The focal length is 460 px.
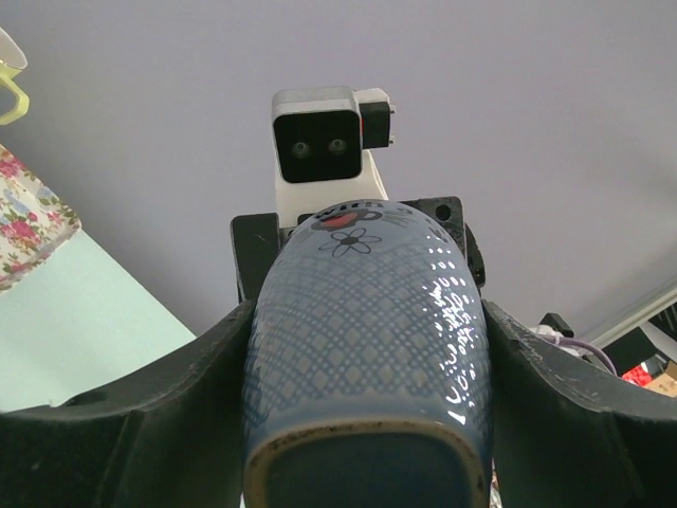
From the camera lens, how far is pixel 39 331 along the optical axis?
475 millimetres

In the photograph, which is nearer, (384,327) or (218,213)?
(384,327)

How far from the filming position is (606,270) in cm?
81.5

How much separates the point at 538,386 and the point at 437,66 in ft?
2.13

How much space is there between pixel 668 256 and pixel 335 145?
2.875 ft

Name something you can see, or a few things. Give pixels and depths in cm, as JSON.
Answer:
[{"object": "mug", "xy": [367, 349], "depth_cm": 9.0}]

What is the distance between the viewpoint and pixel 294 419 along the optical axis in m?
0.08

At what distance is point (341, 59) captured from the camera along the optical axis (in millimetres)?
636

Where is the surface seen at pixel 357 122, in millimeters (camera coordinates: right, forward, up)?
(9, 216, 62)

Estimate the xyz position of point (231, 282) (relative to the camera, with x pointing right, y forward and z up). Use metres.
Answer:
(-0.169, 0.746, -0.045)

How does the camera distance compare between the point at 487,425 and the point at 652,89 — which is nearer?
the point at 487,425

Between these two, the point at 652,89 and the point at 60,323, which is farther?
the point at 652,89

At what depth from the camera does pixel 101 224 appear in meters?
0.69

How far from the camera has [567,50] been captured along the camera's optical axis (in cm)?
65.9

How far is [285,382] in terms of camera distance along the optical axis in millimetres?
90

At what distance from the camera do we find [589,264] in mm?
807

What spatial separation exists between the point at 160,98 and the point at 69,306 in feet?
0.96

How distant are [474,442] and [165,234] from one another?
686mm
